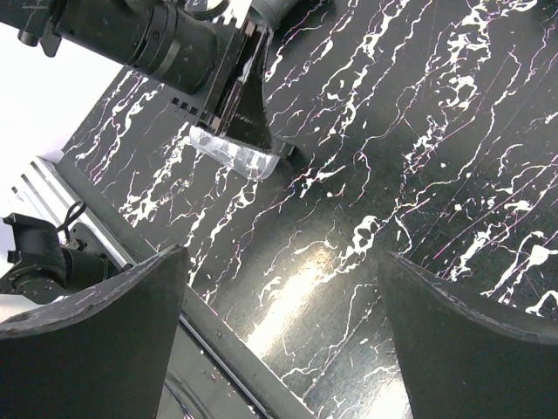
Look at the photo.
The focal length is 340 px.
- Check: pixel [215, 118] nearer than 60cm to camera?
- Yes
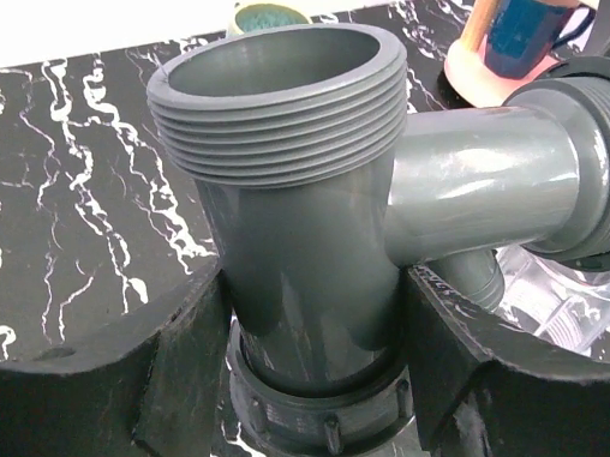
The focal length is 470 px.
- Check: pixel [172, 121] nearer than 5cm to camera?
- No
